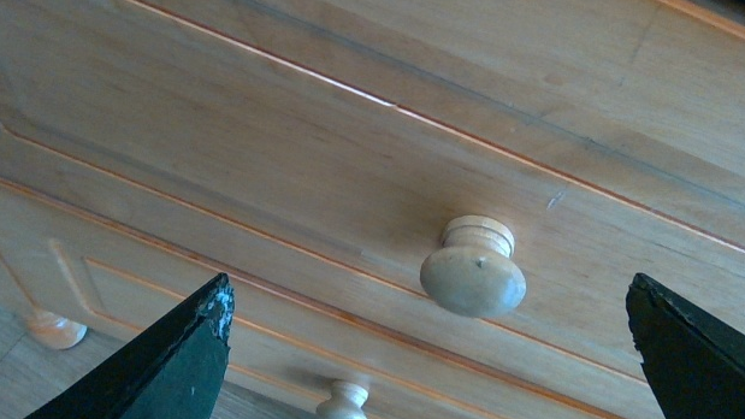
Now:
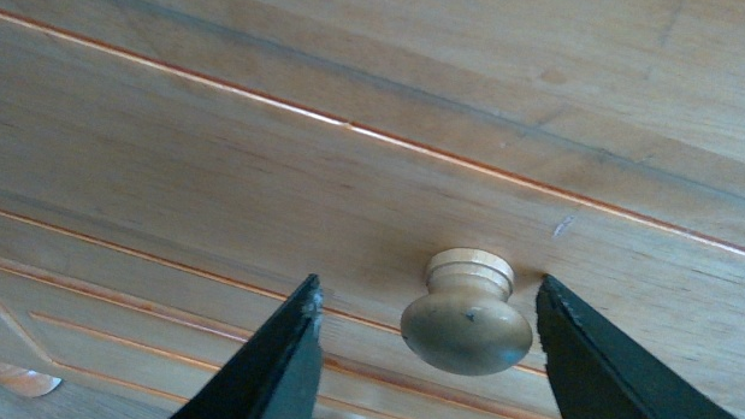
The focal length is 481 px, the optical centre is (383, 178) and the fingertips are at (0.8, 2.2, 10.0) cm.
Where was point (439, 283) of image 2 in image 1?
[454, 241]
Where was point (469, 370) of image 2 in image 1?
[474, 311]
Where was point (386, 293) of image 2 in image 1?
[406, 254]
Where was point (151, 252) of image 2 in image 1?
[209, 207]
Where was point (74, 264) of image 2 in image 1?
[138, 214]
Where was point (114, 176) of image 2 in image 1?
[196, 137]
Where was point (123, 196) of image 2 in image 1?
[198, 156]
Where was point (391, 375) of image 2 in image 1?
[399, 334]
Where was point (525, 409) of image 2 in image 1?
[514, 375]
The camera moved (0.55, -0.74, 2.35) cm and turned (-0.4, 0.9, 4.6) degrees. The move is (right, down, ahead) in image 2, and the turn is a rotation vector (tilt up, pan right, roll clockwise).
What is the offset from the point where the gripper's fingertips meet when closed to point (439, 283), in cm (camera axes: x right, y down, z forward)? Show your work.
In image 1: (454, 241)
Lens distortion: small
Corrected for the turn = (454, 241) rotated by (0.4, -0.9, -4.6) degrees = (451, 232)
Shift in y = 232 − 283 = -51 px
Pixels from centre = 232 − 178 = 54 px
Depth = (focal length × move down − pixels from centre × move ahead) ÷ shift = (481 × (-0.74) − 54 × 2.35) ÷ (-51) = (-355.94 − 126.9) ÷ (-51) = -482.84 ÷ (-51) = 9.5 cm
Right of the camera = (x − centre x) × depth ÷ focal length = (439 − 383) × 9.5 ÷ 481 = 1.1 cm
Down from the camera = (y − centre y) × depth ÷ focal length = (283 − 178) × 9.5 ÷ 481 = 2.1 cm
Offset = (right, down, depth) − fingertips = (1.1, 2.1, 9.5) − (0.8, 2.2, 10.0) = (0.3, -0.1, -0.5) cm
Between the fingers? yes
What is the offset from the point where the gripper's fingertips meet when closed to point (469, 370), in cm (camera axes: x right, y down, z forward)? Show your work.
In image 1: (474, 311)
Lens distortion: small
Corrected for the turn = (474, 311) rotated by (0.4, -0.9, -4.6) degrees = (476, 300)
Shift in y = 300 − 370 = -70 px
Pixels from centre = 300 − 178 = 122 px
Depth = (focal length × move down − pixels from centre × move ahead) ÷ shift = (481 × (-0.74) − 122 × 2.35) ÷ (-70) = (-355.94 − 286.7) ÷ (-70) = -642.64 ÷ (-70) = 9.2 cm
Right of the camera = (x − centre x) × depth ÷ focal length = (469 − 383) × 9.2 ÷ 481 = 1.6 cm
Down from the camera = (y − centre y) × depth ÷ focal length = (370 − 178) × 9.2 ÷ 481 = 3.7 cm
Offset = (right, down, depth) − fingertips = (1.6, 3.7, 9.2) − (0.8, 2.2, 10.0) = (0.8, 1.5, -0.8) cm
Between the fingers? yes
